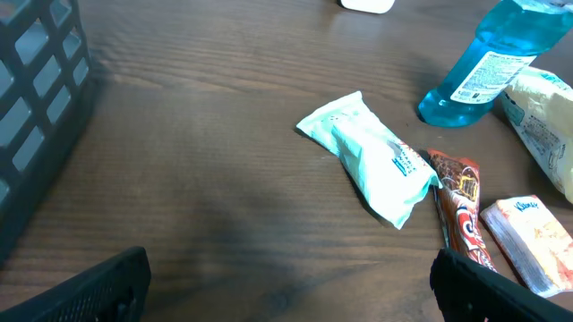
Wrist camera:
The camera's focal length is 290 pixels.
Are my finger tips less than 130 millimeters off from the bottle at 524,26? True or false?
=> False
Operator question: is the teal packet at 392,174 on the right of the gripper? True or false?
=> True
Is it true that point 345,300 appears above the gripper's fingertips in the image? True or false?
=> False.
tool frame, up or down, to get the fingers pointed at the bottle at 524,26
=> In the end effector's frame, pointing straight at the bottle at 524,26 requires the gripper to move up.
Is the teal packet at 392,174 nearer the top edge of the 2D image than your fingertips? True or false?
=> True.
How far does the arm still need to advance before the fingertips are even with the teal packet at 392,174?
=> 0.131 meters from the fingertips.
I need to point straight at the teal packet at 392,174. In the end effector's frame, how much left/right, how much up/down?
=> Move 0.083 meters to the right and 0.038 meters down.
